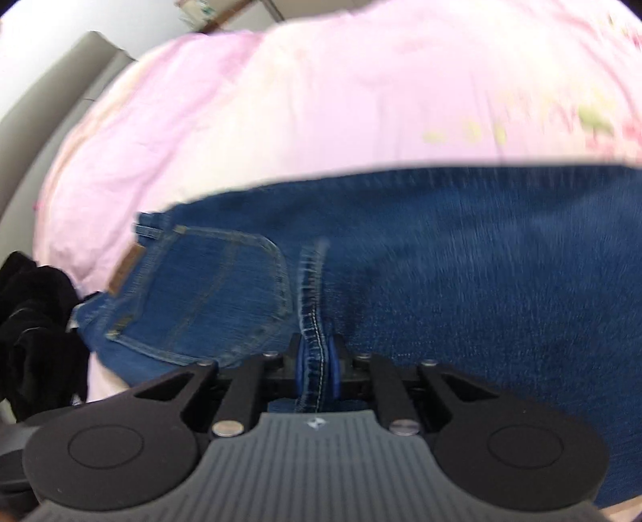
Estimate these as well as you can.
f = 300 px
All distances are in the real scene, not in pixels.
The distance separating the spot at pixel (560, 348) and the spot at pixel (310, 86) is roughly 15in.
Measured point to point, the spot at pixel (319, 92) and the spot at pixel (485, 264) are 12in apart.
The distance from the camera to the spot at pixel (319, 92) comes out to 13in.
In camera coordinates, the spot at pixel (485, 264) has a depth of 6in.
